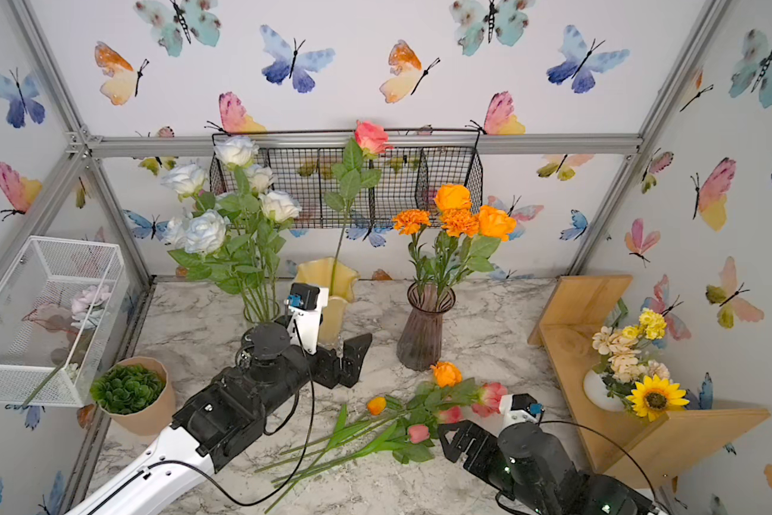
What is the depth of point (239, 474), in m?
0.896
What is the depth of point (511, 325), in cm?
113.6
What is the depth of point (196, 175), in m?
0.773
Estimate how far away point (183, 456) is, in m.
0.477
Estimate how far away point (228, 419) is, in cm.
51.0
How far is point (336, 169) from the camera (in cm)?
87.1
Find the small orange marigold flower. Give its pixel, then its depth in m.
(408, 221), 0.849 m
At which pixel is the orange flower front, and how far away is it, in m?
(455, 222), 0.819 m
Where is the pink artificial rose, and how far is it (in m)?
(355, 169), 0.852 m
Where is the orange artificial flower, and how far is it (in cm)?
(494, 225), 81.4 cm
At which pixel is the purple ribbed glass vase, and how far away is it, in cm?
(419, 342), 99.7 cm
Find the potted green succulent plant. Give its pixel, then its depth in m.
(137, 393), 0.877 m
